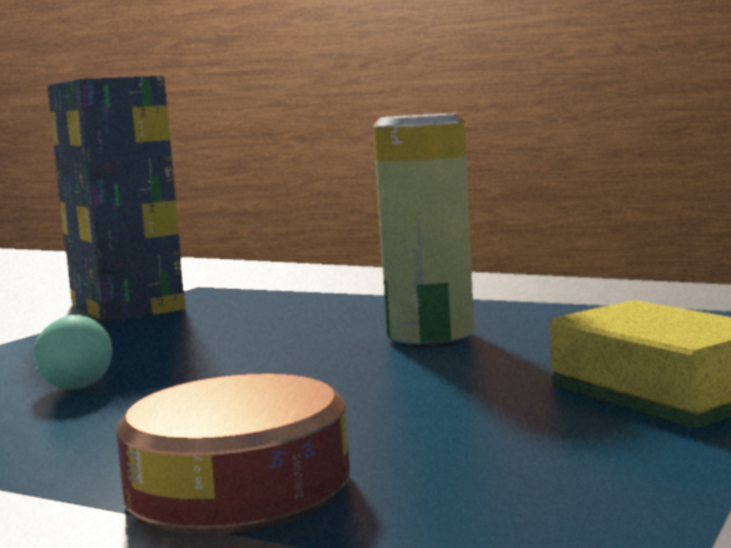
Along the optical axis, the box at pixel column 117, row 195 is offset behind the sponge at pixel column 669, row 362 by 28.9 centimeters.
The range from the camera to the spot at column 443, row 360 is 55.8 centimeters.
The ball at pixel column 73, row 352 sits 53.3 centimeters from the camera.
Relative to the camera, the can at pixel column 424, row 229 sits at a depth of 57.1 centimeters.
Measured point to point, the sponge at pixel column 669, row 362 and the spot at column 288, row 413 are 16.8 centimeters apart.
Looking through the camera, the spot at column 20, row 546 is about 35.8 centimeters away.
When the spot at column 288, row 413 and the spot at column 293, row 365 are compared by distance to the camera, the closer is the spot at column 288, row 413.
The depth of the spot at column 404, row 313 is 58.4 centimeters.
